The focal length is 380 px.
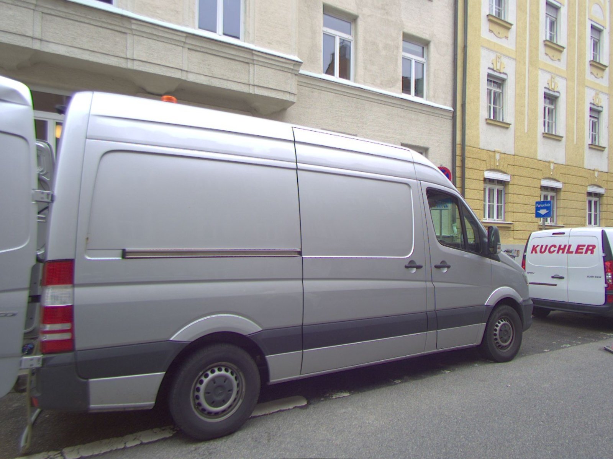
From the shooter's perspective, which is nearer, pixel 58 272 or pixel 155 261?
pixel 58 272

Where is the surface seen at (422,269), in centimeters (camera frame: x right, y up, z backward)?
(124, -41, -400)

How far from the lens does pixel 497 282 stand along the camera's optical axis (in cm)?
476

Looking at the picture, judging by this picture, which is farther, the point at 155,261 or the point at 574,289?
the point at 574,289

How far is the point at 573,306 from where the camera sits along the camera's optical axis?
6546 millimetres

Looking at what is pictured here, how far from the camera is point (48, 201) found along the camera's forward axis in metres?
2.51

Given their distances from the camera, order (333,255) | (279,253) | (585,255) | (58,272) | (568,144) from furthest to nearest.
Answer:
(568,144) → (585,255) → (333,255) → (279,253) → (58,272)

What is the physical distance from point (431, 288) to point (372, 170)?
1.39 meters

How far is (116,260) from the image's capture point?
2629 millimetres

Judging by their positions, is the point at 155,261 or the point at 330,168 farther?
the point at 330,168

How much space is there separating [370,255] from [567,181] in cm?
1747

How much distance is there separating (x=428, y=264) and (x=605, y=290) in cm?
426

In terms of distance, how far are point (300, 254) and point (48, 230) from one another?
183cm

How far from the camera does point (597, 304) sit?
6.25 metres

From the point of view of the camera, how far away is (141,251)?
2716 mm

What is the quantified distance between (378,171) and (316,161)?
78 centimetres

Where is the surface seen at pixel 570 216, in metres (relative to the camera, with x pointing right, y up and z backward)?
(12.04, 0.59, -16.93)

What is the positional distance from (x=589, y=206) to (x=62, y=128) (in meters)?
22.0

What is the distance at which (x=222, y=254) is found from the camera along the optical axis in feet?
9.88

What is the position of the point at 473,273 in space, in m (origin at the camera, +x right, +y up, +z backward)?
(2.02, -0.51, -4.50)

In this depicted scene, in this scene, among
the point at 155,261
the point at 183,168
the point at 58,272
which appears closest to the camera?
the point at 58,272

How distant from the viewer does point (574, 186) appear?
17064 mm

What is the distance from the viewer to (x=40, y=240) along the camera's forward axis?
2445 millimetres
